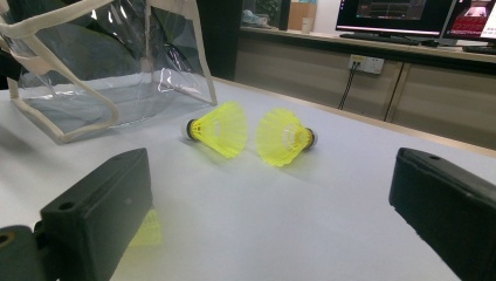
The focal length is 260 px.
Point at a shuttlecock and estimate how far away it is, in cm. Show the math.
Location: (284, 137)
Endpoints: (262, 156), (298, 120)
Apparent size = sqrt((298 - 262)^2 + (156 - 120)^2) = 51 px
True size ≈ 6.0 cm
Distance = focal length * true size / apparent size = 260 * 6.0 / 51 = 30.6 cm
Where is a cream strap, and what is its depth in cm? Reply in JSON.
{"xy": [25, 28], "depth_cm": 21.0}
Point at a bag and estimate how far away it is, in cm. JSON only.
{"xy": [109, 54], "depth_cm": 29.1}
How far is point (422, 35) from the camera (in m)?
1.456
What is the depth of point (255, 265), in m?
0.172
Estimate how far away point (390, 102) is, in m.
1.389
